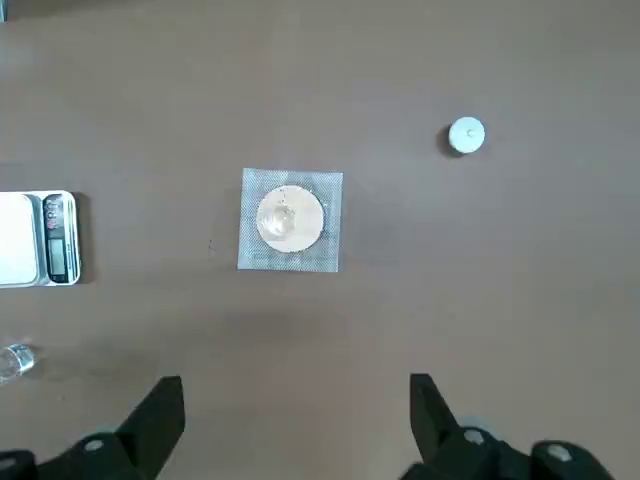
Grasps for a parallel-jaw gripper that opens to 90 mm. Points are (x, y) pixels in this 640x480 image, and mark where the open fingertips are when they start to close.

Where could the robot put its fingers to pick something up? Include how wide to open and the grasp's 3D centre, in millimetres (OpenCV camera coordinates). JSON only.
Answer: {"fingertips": [[450, 117], [474, 157]], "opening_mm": 71, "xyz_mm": [212, -157, 582]}

